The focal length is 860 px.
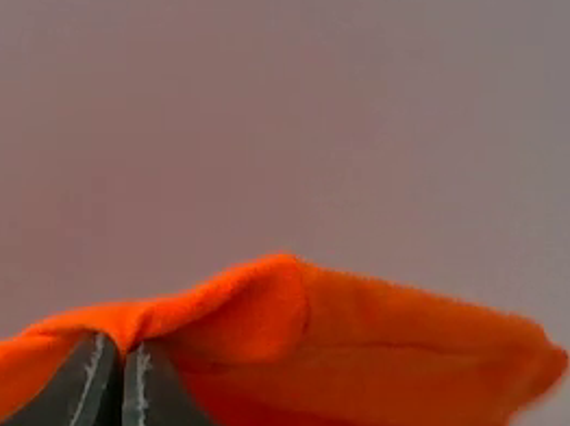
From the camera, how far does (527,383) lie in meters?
0.211

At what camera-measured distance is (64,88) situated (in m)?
0.448

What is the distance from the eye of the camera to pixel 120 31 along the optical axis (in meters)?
0.418

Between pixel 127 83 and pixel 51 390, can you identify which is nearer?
pixel 51 390

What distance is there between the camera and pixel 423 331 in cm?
19.3

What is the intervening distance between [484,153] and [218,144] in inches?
5.37

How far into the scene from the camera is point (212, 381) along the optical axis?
6.66 inches

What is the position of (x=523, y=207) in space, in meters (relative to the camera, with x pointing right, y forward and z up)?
(0.123, 0.470, 0.002)

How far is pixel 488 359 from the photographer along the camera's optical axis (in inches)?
8.06

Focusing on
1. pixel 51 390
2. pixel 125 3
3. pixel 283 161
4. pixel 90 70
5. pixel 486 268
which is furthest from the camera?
pixel 486 268

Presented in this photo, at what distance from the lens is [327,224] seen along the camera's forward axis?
50.1 centimetres

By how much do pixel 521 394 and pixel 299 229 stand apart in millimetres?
301

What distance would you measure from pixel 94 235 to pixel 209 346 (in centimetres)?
39.0

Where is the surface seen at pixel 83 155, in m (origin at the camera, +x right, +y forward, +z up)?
(-0.117, 0.485, 0.033)

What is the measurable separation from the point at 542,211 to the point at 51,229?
29.2 cm

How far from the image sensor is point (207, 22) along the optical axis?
0.408 metres

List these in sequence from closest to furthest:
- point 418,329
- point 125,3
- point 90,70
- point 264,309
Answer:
1. point 264,309
2. point 418,329
3. point 125,3
4. point 90,70

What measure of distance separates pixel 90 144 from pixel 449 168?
0.643 feet

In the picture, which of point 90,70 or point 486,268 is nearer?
point 90,70

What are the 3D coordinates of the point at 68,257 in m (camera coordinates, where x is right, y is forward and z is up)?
(-0.145, 0.558, -0.030)

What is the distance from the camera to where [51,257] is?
56.0 centimetres

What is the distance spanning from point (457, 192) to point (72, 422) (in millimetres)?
392

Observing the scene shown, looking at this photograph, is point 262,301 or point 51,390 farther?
point 262,301
